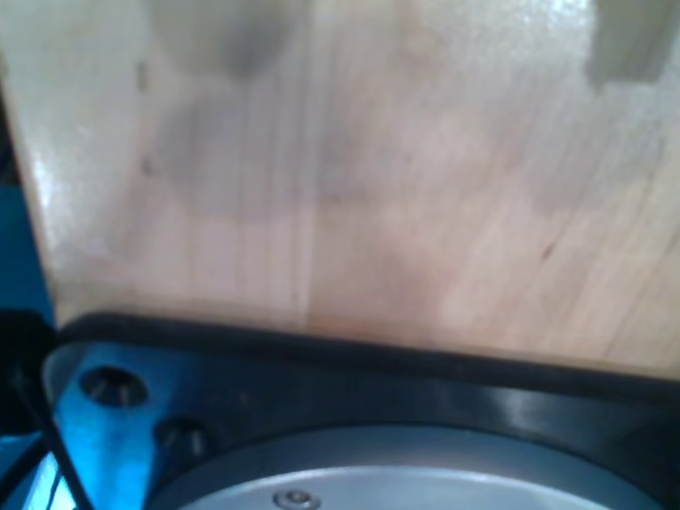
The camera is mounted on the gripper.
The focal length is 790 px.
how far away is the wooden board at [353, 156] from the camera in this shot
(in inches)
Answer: 4.3
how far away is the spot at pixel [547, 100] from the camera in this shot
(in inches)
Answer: 4.0
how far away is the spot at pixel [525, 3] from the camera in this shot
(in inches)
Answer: 3.6
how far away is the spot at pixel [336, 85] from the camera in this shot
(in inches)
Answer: 4.0
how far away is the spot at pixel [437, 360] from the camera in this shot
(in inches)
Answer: 5.3
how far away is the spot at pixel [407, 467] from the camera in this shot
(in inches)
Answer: 5.2
